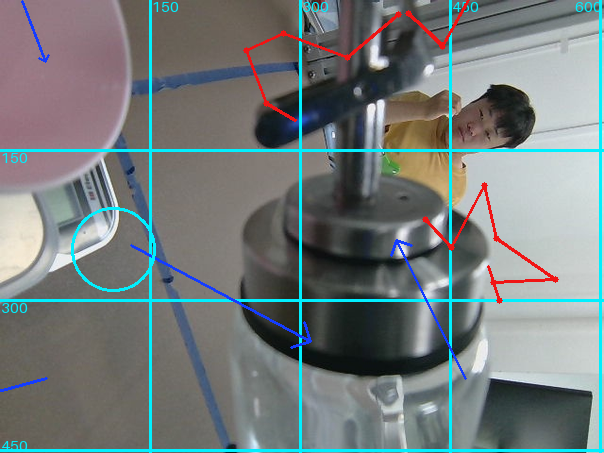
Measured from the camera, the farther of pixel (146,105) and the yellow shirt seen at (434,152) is the yellow shirt seen at (434,152).
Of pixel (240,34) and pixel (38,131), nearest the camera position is pixel (38,131).
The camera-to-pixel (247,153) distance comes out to 42.2 cm.
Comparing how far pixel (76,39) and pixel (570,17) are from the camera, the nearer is pixel (76,39).
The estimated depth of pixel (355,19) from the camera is 17.7 cm.
